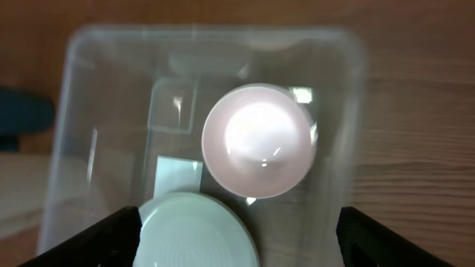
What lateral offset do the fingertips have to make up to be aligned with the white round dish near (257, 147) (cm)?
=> 2.3 cm right
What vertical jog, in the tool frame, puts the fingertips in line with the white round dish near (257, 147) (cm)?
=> 5.0 cm down
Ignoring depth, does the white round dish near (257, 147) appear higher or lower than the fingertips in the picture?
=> higher
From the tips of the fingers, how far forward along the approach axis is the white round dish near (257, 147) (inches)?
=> 6.1 in
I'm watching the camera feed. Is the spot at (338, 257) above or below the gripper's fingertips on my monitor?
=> below
